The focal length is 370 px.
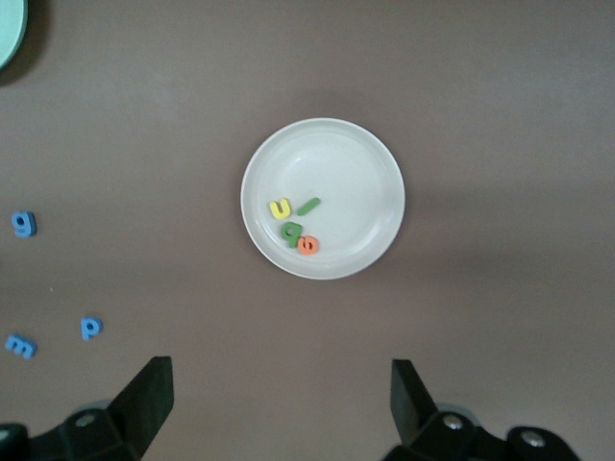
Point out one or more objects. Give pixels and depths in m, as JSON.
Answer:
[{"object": "beige plate", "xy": [356, 163], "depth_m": 0.458}]

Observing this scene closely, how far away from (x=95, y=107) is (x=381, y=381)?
0.53m

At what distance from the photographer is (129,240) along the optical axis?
496 mm

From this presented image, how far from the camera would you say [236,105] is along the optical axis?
449mm

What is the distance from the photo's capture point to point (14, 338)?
533 millimetres

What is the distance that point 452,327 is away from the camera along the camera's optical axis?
51.6 centimetres

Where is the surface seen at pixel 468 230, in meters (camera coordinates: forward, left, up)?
(0.482, -0.206, 0.001)

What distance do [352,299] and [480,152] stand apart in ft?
0.82

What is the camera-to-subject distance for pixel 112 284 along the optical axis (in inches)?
20.21

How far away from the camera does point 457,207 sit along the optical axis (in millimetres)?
475

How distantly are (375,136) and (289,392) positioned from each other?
38.3cm

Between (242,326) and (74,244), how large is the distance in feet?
0.83

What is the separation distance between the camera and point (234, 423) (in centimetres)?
56.6

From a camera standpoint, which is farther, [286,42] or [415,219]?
[415,219]

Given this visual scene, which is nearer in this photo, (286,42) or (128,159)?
(286,42)

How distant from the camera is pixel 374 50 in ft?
1.41

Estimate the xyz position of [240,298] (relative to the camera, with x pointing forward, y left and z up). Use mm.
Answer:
(514, 96, -92)

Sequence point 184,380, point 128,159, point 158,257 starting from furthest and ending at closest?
point 184,380 > point 158,257 > point 128,159
